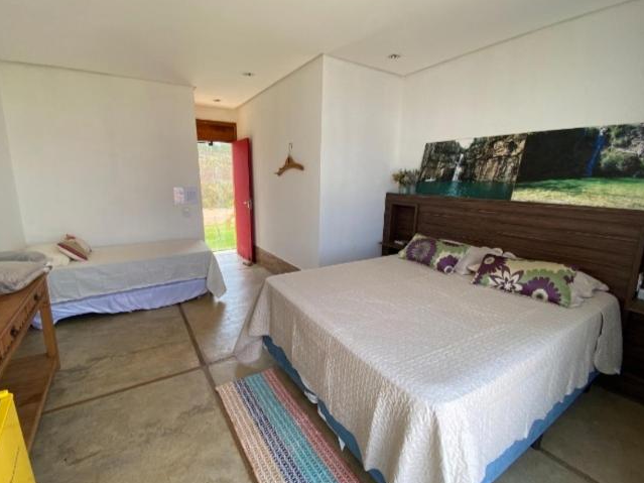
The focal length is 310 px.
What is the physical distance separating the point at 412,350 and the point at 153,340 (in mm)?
2342

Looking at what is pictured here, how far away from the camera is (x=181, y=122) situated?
4.01 meters

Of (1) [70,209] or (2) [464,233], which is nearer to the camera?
(2) [464,233]

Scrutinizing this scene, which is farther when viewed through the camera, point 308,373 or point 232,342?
point 232,342

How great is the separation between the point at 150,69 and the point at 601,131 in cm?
416

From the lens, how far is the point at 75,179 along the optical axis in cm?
352

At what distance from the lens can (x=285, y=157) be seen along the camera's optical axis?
3943 millimetres

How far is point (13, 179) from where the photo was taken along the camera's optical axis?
3190mm

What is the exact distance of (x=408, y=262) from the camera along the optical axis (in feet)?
9.61

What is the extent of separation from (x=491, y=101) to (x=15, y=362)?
14.2ft

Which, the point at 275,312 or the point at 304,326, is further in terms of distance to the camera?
the point at 275,312

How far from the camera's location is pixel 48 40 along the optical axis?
102 inches

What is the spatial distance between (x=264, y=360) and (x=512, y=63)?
322 cm

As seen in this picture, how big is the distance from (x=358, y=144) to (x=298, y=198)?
0.93m

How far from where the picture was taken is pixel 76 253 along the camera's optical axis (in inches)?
119

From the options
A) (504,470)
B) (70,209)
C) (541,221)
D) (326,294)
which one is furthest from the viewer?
(70,209)

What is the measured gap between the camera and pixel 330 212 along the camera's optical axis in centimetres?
343

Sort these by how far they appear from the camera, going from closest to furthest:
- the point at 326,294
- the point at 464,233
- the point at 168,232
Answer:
the point at 326,294 < the point at 464,233 < the point at 168,232

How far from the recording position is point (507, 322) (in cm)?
177

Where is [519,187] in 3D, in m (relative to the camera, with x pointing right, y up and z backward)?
(1.65, 0.46, -2.66)

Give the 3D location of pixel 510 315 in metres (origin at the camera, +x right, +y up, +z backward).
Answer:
(1.10, -0.43, -1.86)

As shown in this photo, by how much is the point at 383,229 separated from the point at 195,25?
2765 mm

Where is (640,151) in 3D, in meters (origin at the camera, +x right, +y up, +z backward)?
(2.08, 0.59, -2.11)
